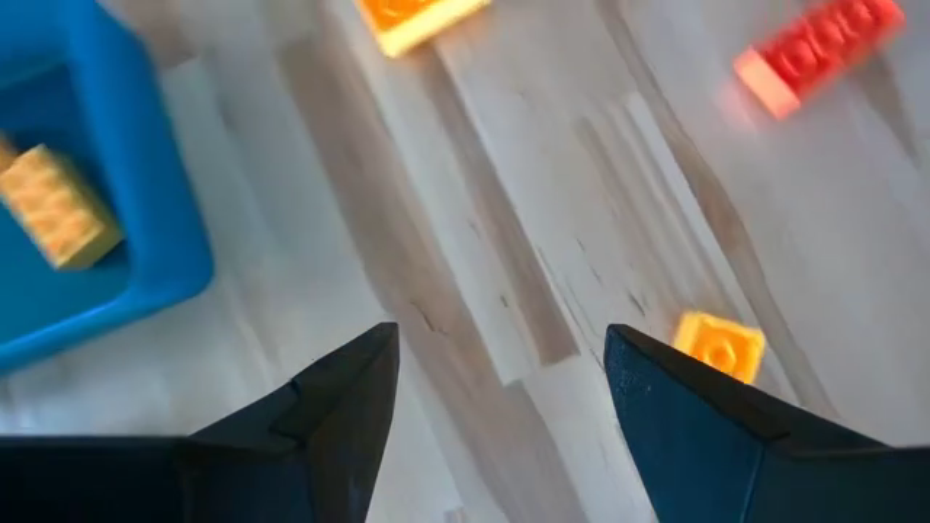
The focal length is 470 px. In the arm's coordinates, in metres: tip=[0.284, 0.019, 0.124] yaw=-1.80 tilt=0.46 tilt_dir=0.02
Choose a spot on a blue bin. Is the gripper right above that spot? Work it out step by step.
Blue bin: pixel (53, 37)
Where the gripper would land: (521, 327)
Error right in the image ~ -0.265 m
Error up in the image ~ 0.169 m
Image right, in the arm's axes = (cos(yaw), sin(yaw)) = (cos(-1.80), sin(-1.80)) = (-0.227, -0.974)
Image up, in the arm's axes = (-sin(yaw), cos(yaw)) = (0.974, -0.227)
Move = error right * image right + error up * image up = -0.265 * (-0.227, -0.974) + 0.169 * (0.974, -0.227) = (0.225, 0.220) m
New position = tip + move = (0.284, 0.019) + (0.225, 0.220) = (0.509, 0.239) m
Length of the move = sqrt(0.225**2 + 0.220**2) = 0.315 m
Lined up (within 0.02 m)? 0.315 >= 0.02, so no
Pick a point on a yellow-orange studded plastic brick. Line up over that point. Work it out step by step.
Yellow-orange studded plastic brick: pixel (715, 340)
Where the gripper would land: (521, 327)
Error right in the image ~ 0.093 m
Error up in the image ~ -0.006 m
Image right, in the arm's axes = (cos(yaw), sin(yaw)) = (cos(-1.80), sin(-1.80)) = (-0.227, -0.974)
Image up, in the arm's axes = (-sin(yaw), cos(yaw)) = (0.974, -0.227)
Move = error right * image right + error up * image up = 0.093 * (-0.227, -0.974) + (-0.006) * (0.974, -0.227) = (-0.027, -0.089) m
New position = tip + move = (0.284, 0.019) + (-0.027, -0.089) = (0.257, -0.070) m
Length of the move = sqrt((-0.027)**2 + (-0.089)**2) = 0.093 m
Lined up already (within 0.02 m)? 0.093 >= 0.02, so no
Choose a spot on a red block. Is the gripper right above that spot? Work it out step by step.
Red block: pixel (786, 67)
Where the gripper would land: (521, 327)
Error right in the image ~ 0.130 m
Error up in the image ~ 0.124 m
Image right, in the arm's axes = (cos(yaw), sin(yaw)) = (cos(-1.80), sin(-1.80)) = (-0.227, -0.974)
Image up, in the arm's axes = (-sin(yaw), cos(yaw)) = (0.974, -0.227)
Move = error right * image right + error up * image up = 0.130 * (-0.227, -0.974) + 0.124 * (0.974, -0.227) = (0.091, -0.155) m
New position = tip + move = (0.284, 0.019) + (0.091, -0.155) = (0.375, -0.136) m
Length of the move = sqrt(0.091**2 + (-0.155)**2) = 0.180 m
Lined up (within 0.02 m)? 0.180 >= 0.02, so no
